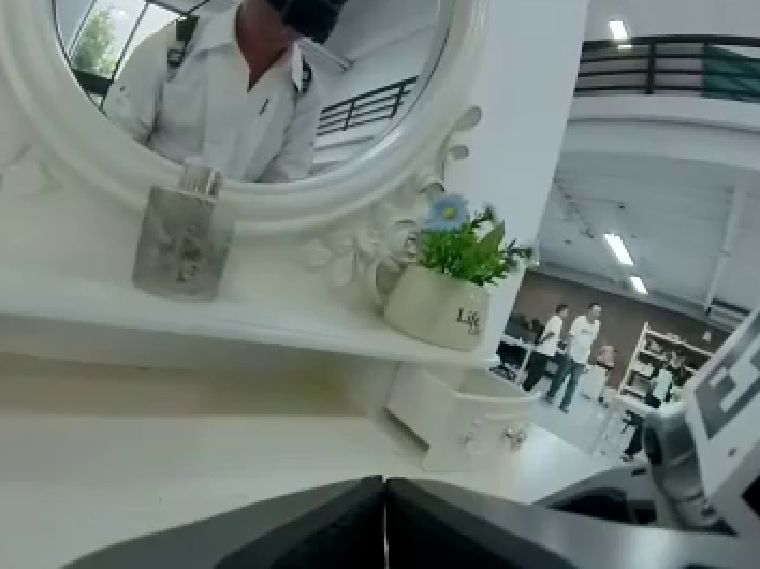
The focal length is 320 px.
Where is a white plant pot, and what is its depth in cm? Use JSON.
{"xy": [436, 310], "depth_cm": 34.4}
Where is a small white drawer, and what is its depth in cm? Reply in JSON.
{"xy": [471, 415], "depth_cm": 26.6}
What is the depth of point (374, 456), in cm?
26.9
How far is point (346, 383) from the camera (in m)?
0.37
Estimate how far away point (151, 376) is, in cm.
26.0
